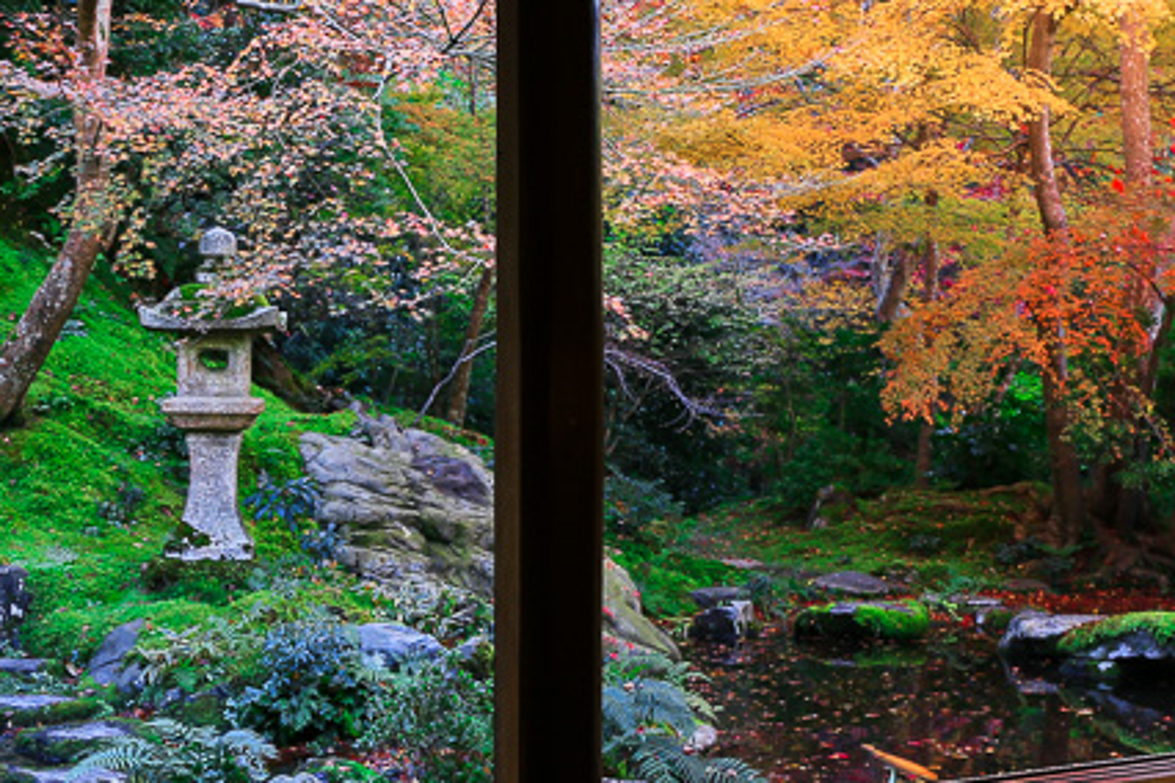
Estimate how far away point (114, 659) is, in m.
4.883
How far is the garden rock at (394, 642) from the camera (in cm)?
493.8
